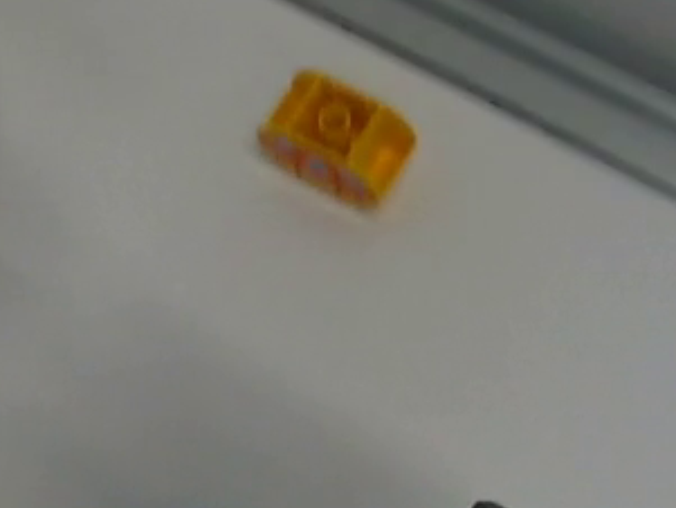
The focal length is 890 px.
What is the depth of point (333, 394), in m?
0.379
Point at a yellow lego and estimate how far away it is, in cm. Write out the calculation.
Position in the image: (342, 142)
Edge pixels: (311, 184), (363, 94)
Size in the image = √((363 − 311)² + (184 − 94)²) = 104 px
Actual size ≈ 4.3 cm
Distance from the camera = focal length × actual size ÷ size in the image = 890 × 4.3 ÷ 104 = 36.8 cm
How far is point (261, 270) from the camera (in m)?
0.397
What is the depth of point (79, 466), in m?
0.388
